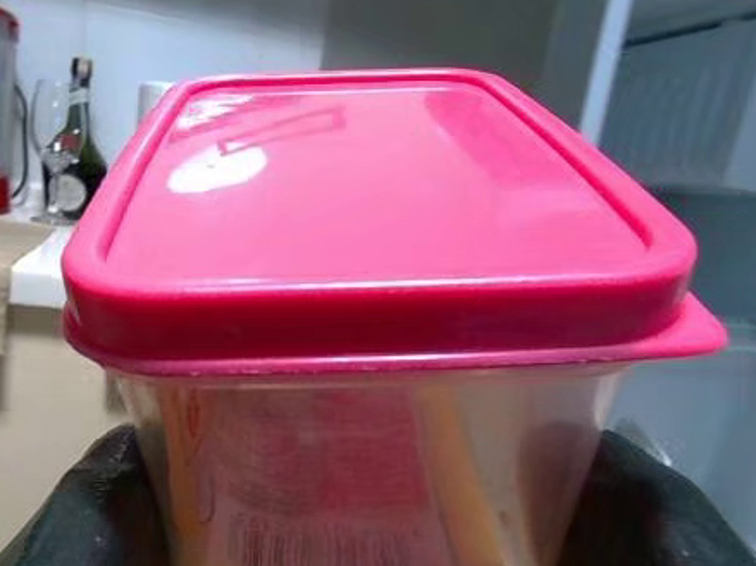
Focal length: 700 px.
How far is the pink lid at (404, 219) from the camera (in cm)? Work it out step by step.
Actual size ≈ 6.3 cm
Endpoints: (76, 230), (667, 211)
Size in pixels = √((667 − 76)² + (230 − 211)²) = 591 px
Distance from the camera = focal length × actual size ÷ size in pixels = 700 × 6.3 ÷ 591 = 7.5 cm
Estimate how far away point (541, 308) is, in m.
0.062
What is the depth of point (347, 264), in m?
0.066
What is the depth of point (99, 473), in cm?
8.0
